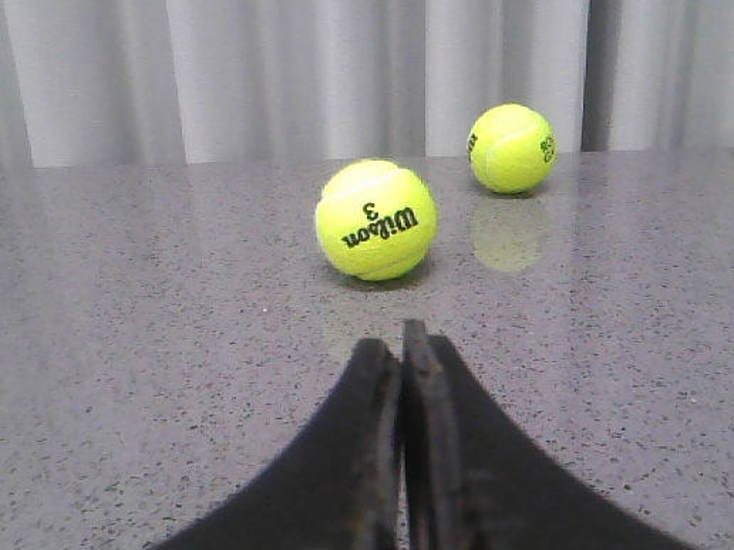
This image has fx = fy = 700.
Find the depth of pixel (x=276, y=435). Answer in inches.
10.8
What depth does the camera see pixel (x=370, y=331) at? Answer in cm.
34.6
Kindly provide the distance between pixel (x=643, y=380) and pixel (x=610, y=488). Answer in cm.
7.1
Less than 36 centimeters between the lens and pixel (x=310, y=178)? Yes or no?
No
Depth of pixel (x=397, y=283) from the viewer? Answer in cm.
39.6
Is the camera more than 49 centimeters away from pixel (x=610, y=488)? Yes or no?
No
